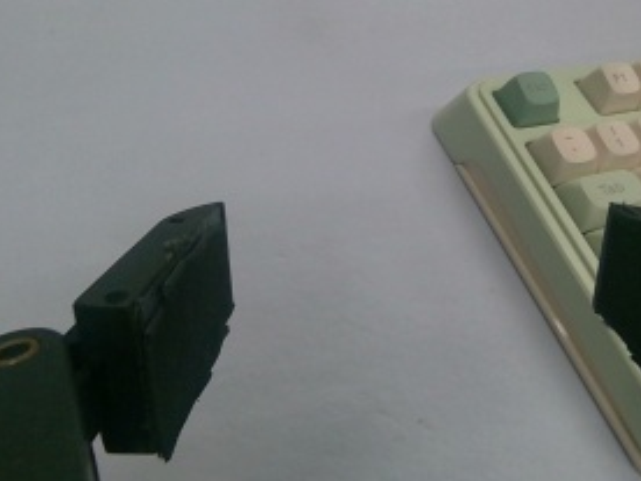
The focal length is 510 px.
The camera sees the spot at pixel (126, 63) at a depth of 23 centimetres.
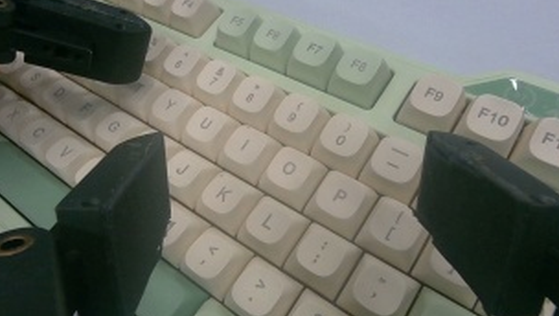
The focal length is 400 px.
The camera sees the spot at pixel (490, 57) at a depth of 19 centimetres.
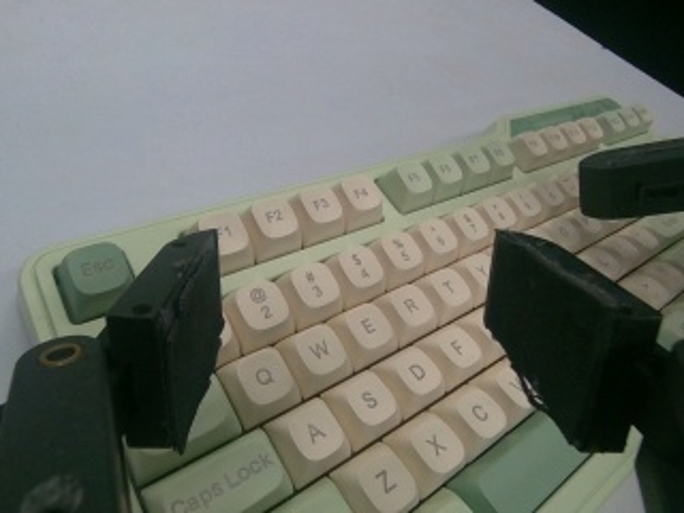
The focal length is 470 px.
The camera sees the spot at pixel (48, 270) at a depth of 12 centimetres.
